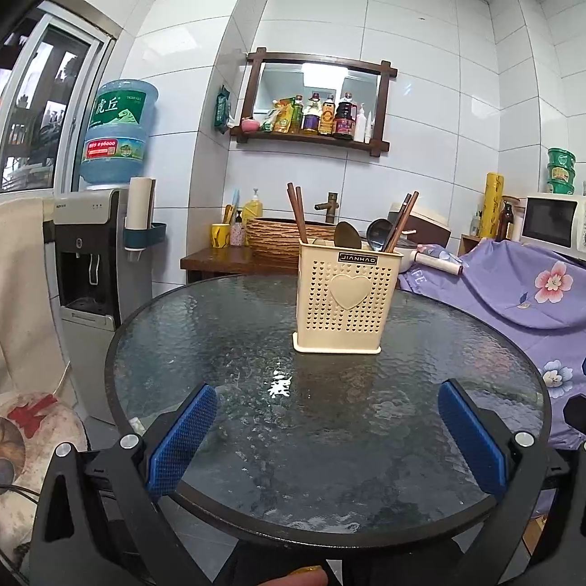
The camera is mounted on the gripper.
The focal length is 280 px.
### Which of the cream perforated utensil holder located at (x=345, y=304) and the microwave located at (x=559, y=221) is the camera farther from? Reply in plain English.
Between the cream perforated utensil holder located at (x=345, y=304) and the microwave located at (x=559, y=221), the greater distance from the camera belongs to the microwave.

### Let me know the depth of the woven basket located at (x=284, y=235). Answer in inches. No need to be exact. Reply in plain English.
The distance from the camera to the woven basket located at (x=284, y=235) is 36 inches.

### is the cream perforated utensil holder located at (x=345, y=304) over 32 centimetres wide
No.

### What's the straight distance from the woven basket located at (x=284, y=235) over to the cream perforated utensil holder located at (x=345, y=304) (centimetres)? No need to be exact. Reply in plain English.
The straight-line distance between the woven basket located at (x=284, y=235) and the cream perforated utensil holder located at (x=345, y=304) is 61 centimetres.

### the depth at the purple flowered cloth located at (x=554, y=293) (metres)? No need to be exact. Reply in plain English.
Measured from the camera, the purple flowered cloth located at (x=554, y=293) is 0.68 metres away.

